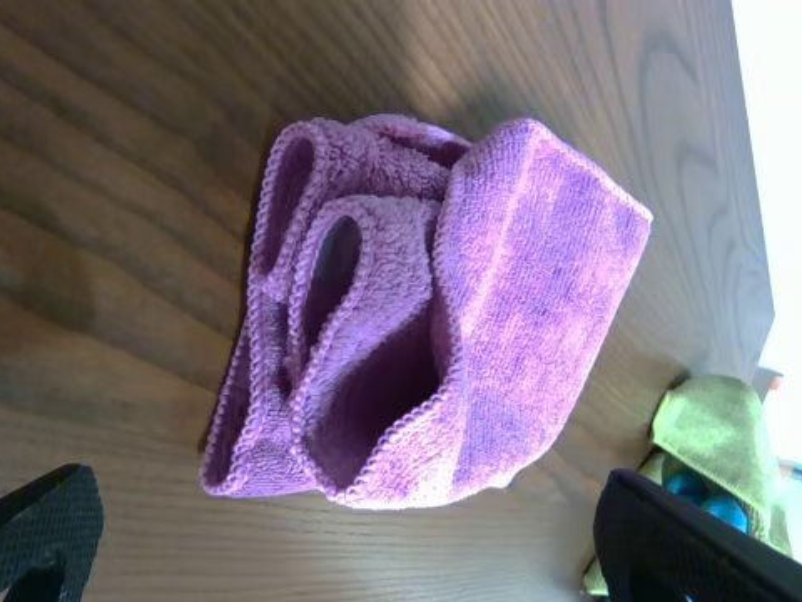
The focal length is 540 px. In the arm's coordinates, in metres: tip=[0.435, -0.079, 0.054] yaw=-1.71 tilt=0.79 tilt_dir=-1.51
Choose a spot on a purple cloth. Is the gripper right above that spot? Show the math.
Purple cloth: at (426, 326)
Going straight down, the gripper lands at: (163, 377)
Gap right in the image: about 0.055 m
Gap up in the image: about 0.011 m
Image right, in the arm's axes = (cos(yaw), sin(yaw)) = (cos(-1.71), sin(-1.71)) = (-0.139, -0.990)
Image up, in the arm's axes = (-sin(yaw), cos(yaw)) = (0.990, -0.139)
Move = gap right * image right + gap up * image up = 0.055 * (-0.139, -0.990) + 0.011 * (0.990, -0.139) = (0.003, -0.056) m
Target = tip + move = (0.435, -0.079) + (0.003, -0.056) = (0.438, -0.135) m
Length of the move = sqrt(0.003^2 + (-0.056)^2) = 0.056 m
Lined up (within 0.02 m)? 0.056 >= 0.02, so no
